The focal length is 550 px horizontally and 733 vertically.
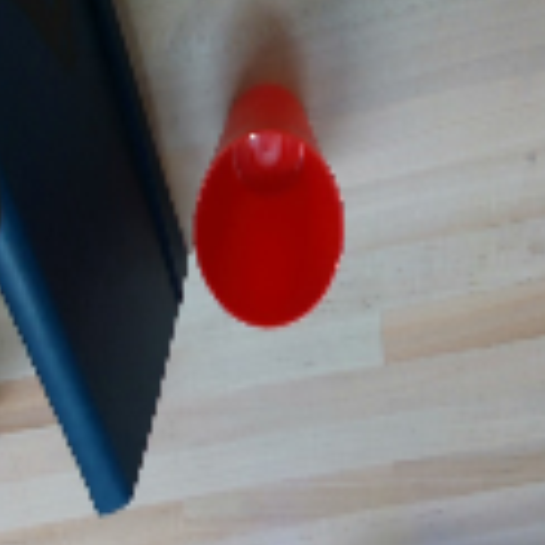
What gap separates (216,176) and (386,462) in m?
0.216

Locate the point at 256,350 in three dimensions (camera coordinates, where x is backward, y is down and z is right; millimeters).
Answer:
(-377, 40, -11)

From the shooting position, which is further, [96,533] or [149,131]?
[96,533]

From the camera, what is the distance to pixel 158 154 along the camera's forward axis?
32.5cm

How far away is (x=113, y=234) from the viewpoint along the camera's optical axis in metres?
0.255

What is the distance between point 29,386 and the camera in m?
0.384

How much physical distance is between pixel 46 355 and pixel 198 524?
26.1cm

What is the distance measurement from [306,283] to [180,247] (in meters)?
0.095

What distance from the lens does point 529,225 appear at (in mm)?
353

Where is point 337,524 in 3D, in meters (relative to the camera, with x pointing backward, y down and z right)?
(-0.435, 0.148, 0.050)

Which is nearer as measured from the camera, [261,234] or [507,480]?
[261,234]

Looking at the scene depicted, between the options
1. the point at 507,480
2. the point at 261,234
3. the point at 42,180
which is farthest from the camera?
the point at 507,480

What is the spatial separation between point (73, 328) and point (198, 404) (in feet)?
0.626

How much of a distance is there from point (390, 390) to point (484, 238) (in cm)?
10.0

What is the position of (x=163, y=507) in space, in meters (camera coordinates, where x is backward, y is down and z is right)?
(-0.427, 0.135, -0.084)

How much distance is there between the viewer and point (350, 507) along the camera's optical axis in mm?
429

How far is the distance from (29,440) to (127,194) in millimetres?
201

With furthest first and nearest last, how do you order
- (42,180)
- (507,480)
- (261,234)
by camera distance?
(507,480) → (261,234) → (42,180)

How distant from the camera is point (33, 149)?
0.669ft

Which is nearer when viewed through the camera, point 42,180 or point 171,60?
point 42,180

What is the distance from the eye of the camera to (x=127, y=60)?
0.300m

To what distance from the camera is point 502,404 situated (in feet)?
1.294

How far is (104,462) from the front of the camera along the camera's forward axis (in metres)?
0.224
